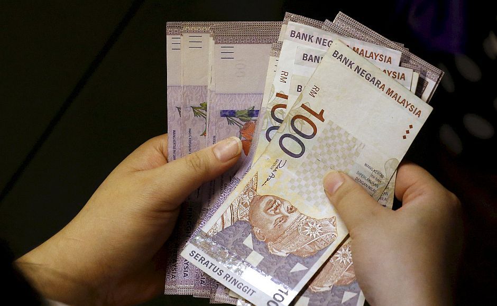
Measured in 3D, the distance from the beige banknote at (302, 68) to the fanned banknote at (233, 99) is 41 millimetres.
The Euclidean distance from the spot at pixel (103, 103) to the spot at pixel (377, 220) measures 204 millimetres.
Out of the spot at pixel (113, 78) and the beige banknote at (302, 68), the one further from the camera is the spot at pixel (113, 78).
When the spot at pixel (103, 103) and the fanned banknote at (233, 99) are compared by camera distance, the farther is the spot at pixel (103, 103).
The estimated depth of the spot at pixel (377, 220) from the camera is 214 millimetres.
